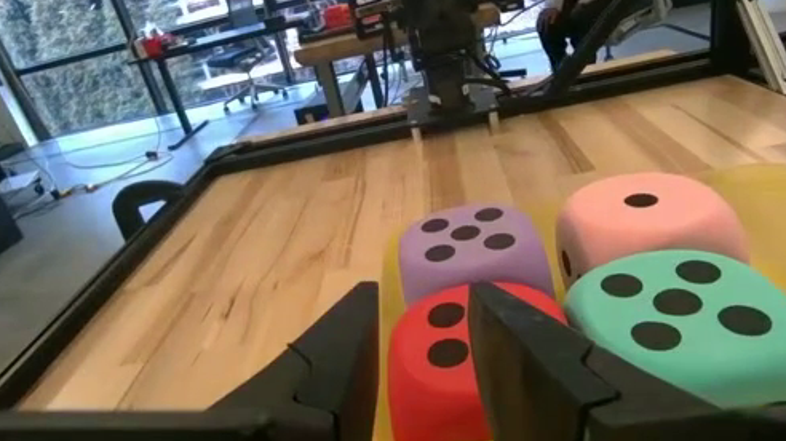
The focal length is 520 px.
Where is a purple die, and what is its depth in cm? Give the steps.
Location: (476, 243)
Edge pixels: (399, 257), (544, 249)
Size in the image = √((544 - 399)² + (257 - 249)²) = 145 px
Physical size ≈ 7.9 cm
Depth = focal length × physical size / size in the image = 520 × 7.9 / 145 = 28.3 cm
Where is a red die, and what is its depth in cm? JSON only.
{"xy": [436, 416], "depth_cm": 19.4}
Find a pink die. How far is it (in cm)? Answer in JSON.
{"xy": [646, 211], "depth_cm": 27.4}
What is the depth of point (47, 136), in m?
5.021
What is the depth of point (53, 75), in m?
4.775
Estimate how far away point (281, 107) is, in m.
4.525
